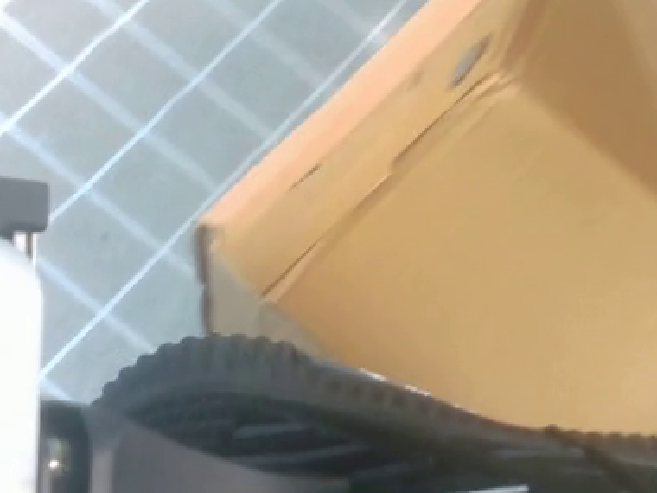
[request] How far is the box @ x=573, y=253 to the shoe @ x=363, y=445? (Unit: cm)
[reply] 29.4 cm
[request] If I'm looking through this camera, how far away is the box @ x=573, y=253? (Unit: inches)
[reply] 19.2 in
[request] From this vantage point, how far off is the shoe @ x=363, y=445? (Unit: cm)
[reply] 21.8 cm
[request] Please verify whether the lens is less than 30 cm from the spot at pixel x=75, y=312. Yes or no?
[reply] no
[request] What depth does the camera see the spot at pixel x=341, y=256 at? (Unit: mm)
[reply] 478 mm
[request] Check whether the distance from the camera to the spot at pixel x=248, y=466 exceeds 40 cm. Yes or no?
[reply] no
